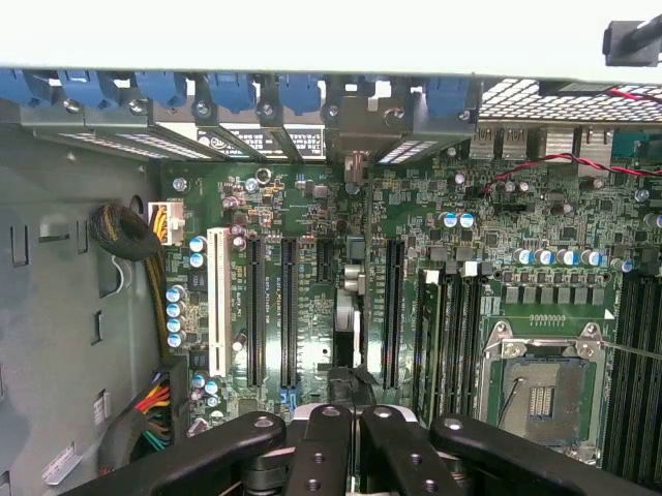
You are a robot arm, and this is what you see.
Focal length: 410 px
1. From where this photo was taken, how far away is the spot at pixel 524,49?
85 mm
2. Depth ordering question: the spot at pixel 461,54 in front of the spot at pixel 536,395 relative to the camera?
yes
3. Let me know the depth of the spot at pixel 67,80.
111 mm
4. I need to know: is the spot at pixel 503,332 over 610 mm from the camera?
no
